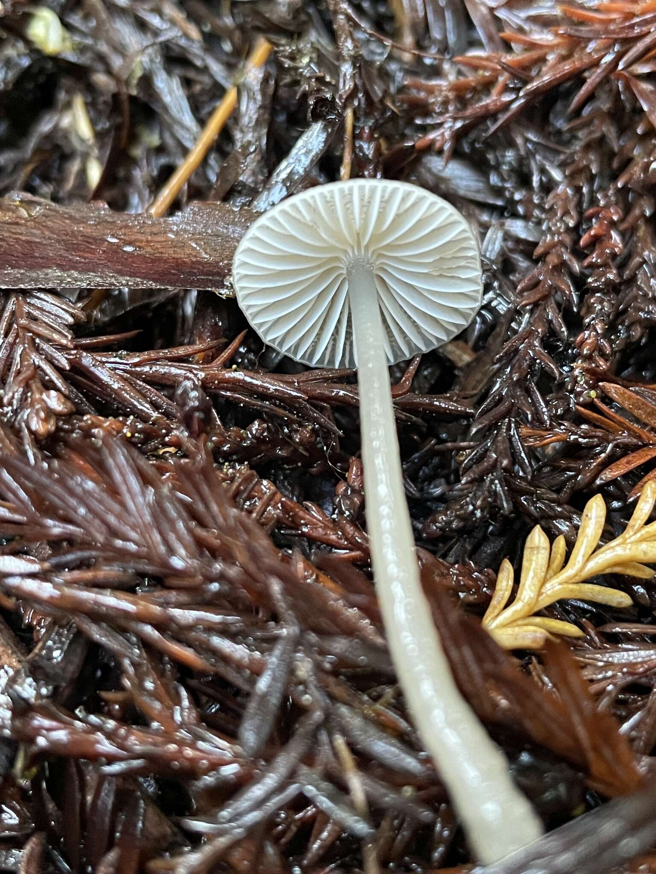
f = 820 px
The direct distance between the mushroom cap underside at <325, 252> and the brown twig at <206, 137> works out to 17 mm.
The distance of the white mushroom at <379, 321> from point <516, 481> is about 15 mm.
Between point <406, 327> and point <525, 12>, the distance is 27 mm.
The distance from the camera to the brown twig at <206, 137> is 67 mm.
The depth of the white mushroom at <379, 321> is 56 mm.
